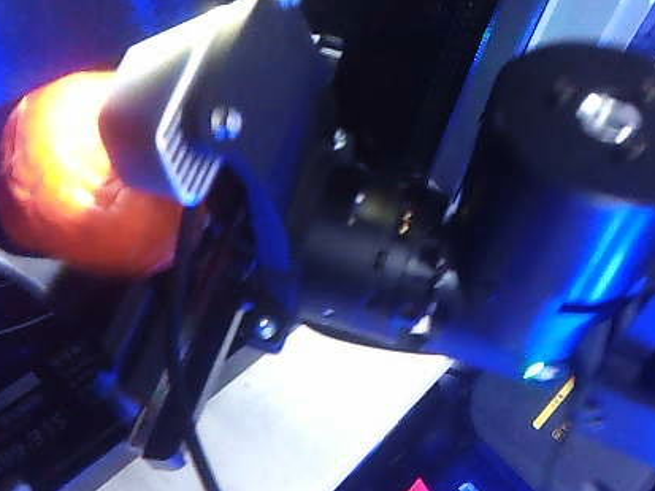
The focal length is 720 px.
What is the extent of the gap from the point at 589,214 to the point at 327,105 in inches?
3.48

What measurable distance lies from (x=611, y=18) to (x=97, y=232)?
0.204 meters

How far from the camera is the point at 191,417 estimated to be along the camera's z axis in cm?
22.6

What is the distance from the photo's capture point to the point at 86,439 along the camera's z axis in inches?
11.24

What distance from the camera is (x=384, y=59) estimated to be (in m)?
0.309

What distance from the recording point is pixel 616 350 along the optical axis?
0.213 metres

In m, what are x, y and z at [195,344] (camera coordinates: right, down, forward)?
(-0.041, 0.031, 0.232)

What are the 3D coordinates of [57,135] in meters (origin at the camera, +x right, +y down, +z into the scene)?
(-0.076, -0.031, 0.208)

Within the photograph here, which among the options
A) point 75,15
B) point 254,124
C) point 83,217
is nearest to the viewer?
point 75,15

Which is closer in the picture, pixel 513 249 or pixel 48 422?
pixel 513 249

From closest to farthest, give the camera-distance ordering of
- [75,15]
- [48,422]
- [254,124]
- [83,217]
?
[75,15] < [254,124] < [83,217] < [48,422]

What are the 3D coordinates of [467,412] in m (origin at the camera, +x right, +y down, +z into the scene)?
(0.123, 0.146, 0.634)

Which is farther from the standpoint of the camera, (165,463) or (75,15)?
(165,463)

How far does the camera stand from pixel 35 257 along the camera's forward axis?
23.5cm

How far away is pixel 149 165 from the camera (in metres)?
0.169

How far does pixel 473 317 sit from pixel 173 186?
0.106 metres

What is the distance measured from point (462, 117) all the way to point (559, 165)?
0.138 m

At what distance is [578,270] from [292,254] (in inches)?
3.45

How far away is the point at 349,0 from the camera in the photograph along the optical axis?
30.2 centimetres

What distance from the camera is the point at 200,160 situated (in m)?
0.177

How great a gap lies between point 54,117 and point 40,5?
0.105 m

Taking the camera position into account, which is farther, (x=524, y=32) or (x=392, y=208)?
(x=524, y=32)

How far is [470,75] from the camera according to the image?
285mm
